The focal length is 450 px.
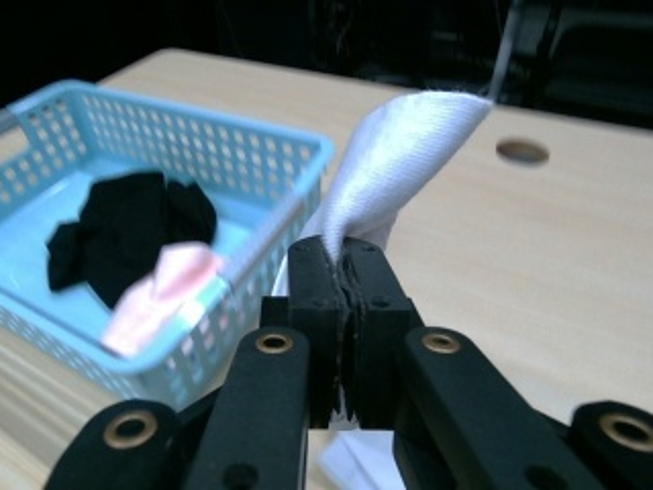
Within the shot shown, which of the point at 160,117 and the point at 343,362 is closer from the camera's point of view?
the point at 343,362

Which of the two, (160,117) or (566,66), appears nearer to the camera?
(160,117)

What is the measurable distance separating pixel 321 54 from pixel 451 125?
6.217 feet

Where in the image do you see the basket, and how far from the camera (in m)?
[288, 154], 0.337 m

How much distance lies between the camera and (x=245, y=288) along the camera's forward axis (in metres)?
0.271

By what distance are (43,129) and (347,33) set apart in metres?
1.775

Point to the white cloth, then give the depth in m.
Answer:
(400, 154), 0.105 m

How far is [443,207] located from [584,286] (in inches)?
4.78

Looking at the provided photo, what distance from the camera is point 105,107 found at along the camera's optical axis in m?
0.401

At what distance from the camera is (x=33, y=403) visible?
26.1 centimetres

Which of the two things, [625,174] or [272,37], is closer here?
[625,174]

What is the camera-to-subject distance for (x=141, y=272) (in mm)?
317

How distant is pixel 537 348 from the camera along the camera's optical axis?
292mm

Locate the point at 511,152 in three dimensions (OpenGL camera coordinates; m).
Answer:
(0.181, 0.092, -0.453)

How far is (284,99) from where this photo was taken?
0.547 meters

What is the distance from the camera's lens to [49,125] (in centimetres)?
39.7

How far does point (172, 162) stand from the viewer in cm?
40.3

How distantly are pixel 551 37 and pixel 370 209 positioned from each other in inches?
46.04

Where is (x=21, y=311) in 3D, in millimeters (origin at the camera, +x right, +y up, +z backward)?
(-154, -34, -211)
